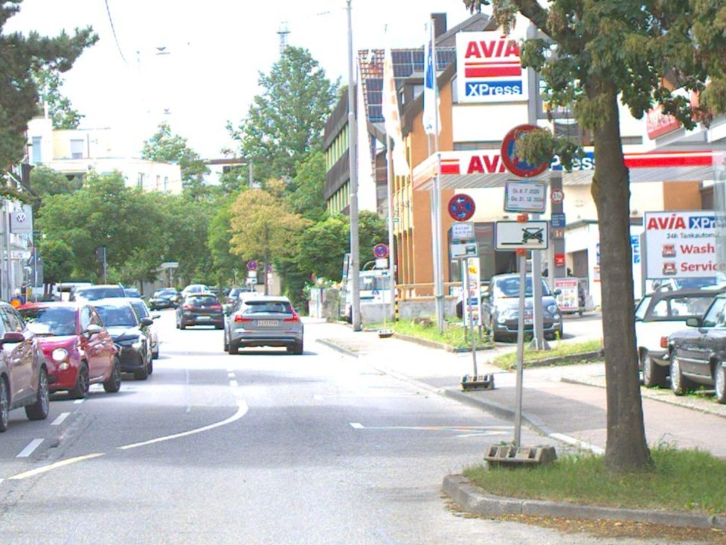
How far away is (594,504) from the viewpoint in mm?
16634

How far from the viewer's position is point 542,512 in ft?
55.4

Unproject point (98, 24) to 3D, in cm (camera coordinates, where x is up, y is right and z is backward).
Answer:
(513, -550, -5285)

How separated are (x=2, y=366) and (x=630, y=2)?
45.7ft

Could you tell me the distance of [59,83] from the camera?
166 feet

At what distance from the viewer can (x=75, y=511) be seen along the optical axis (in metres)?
17.5

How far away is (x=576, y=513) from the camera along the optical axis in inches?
657

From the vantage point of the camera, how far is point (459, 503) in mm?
18312

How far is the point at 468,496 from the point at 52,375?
13496 millimetres

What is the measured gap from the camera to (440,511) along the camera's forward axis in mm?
17564

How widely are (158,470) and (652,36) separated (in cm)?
557

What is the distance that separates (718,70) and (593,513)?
9.70ft

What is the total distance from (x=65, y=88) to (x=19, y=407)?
21.9 metres

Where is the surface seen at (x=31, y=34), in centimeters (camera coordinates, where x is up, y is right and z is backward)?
(490, -687, -5271)

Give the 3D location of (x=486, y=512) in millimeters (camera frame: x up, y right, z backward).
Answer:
(-1622, 842, -17362)

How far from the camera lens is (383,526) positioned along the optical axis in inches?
647

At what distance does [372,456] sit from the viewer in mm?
23929
